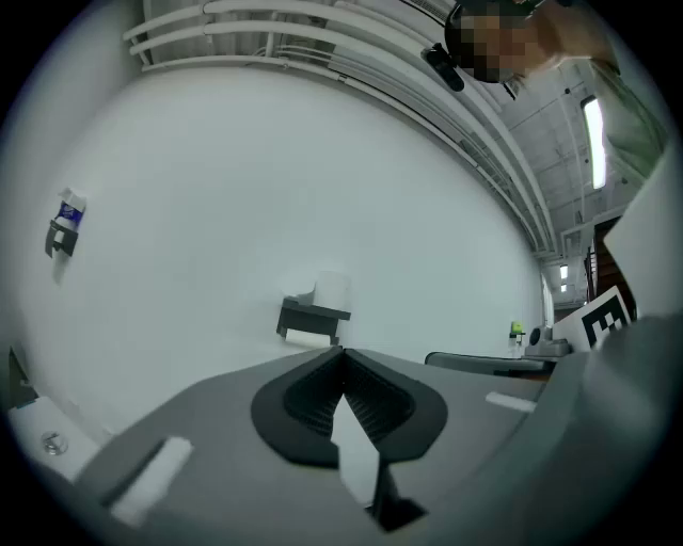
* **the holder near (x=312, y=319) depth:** 454 mm.
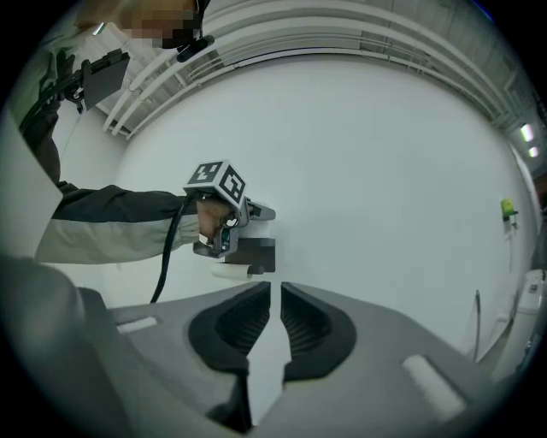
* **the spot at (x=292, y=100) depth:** 518 mm.
